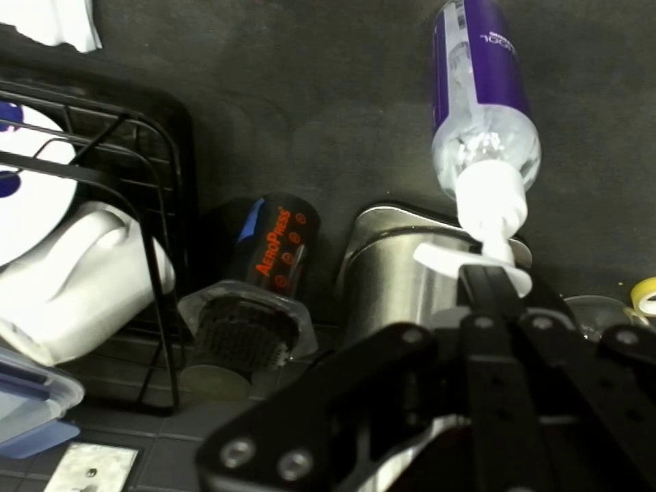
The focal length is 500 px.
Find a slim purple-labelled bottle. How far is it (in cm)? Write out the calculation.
Pixel: (486, 127)
Endpoints: (432, 131), (537, 131)
Size in the image = 537 - 432 = 105 px
Real size: about 4.3 cm
Distance from the camera = focal length * real size / size in the image = 500 * 4.3 / 105 = 20.5 cm
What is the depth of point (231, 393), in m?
0.423
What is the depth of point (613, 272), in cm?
46.7
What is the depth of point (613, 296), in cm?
49.1
